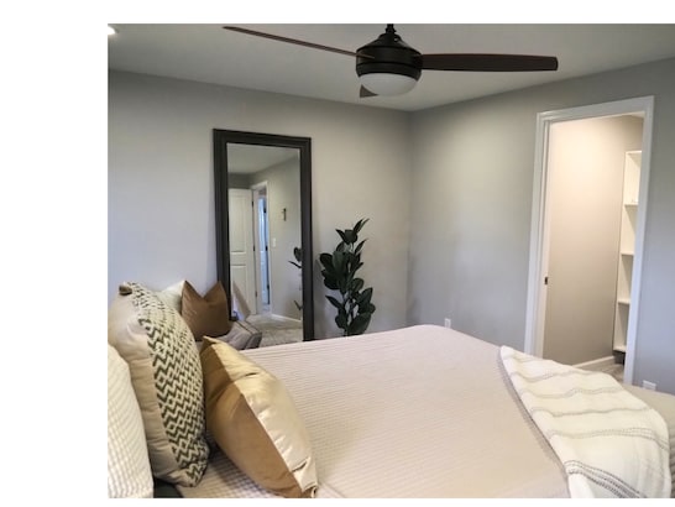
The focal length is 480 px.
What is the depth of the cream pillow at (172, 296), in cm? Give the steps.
Endpoints: (178, 281), (179, 312)
True size: about 20.4 cm
Apparent size = sqrt((179 - 178)^2 + (312 - 281)^2) = 31 px
Distance from the camera = focal length * true size / apparent size = 480 * 20.4 / 31 = 315.9 cm
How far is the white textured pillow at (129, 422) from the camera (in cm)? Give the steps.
Endpoints: (111, 345), (111, 498)
True size: about 31.4 cm
Apparent size = 498 - 345 = 153 px
Distance from the camera = focal length * true size / apparent size = 480 * 31.4 / 153 = 98.5 cm
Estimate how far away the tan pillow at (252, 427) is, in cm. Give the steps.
Endpoints: (211, 338), (291, 497)
True size: about 43.8 cm
Apparent size = sqrt((291 - 211)^2 + (497 - 338)^2) = 178 px
Distance from the camera = focal length * true size / apparent size = 480 * 43.8 / 178 = 118.1 cm
